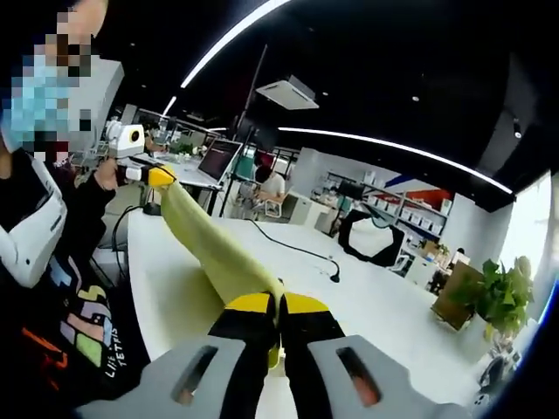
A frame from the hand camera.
For pixel 407,265 and pixel 417,310, whose distance to the camera is larger? pixel 407,265
From the camera's point of view, is pixel 246,209 more than 300 centimetres away? Yes or no? no
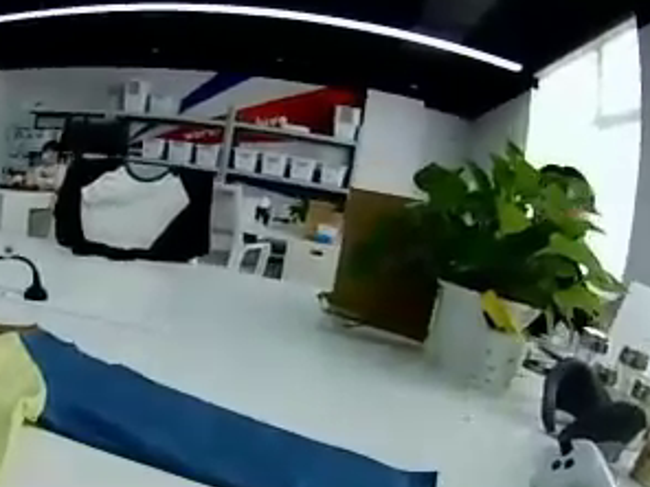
For pixel 501,321 and pixel 271,134, whose distance to the camera is larger? pixel 271,134
From the camera's point of view, is pixel 323,218 more than 500 centimetres away? Yes or no? no
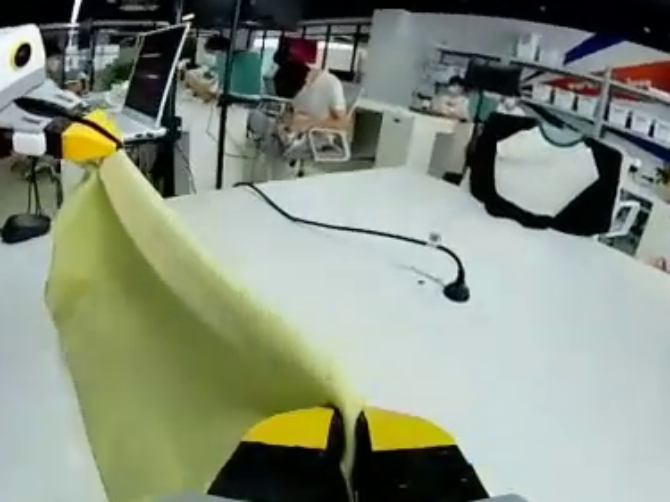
For pixel 476,461 and pixel 585,386, whose distance to the camera is larger? pixel 585,386
From the camera's point of view, is pixel 333,22 more than 1000 centimetres away? Yes or no? no
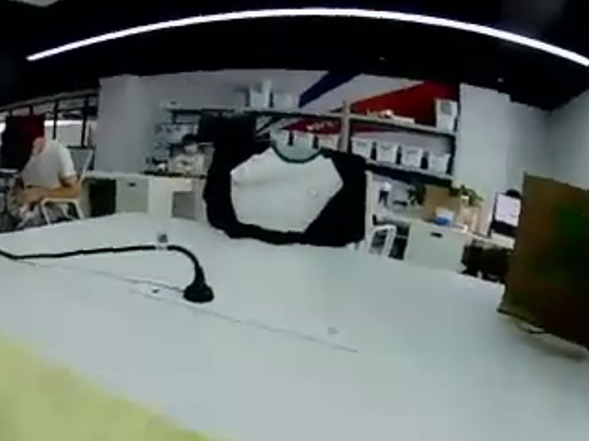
For pixel 415,395 and pixel 28,149, whose distance to the camera is larger? pixel 28,149
From the camera's point of view, is pixel 178,201 more than 200 centimetres away? Yes or no? yes
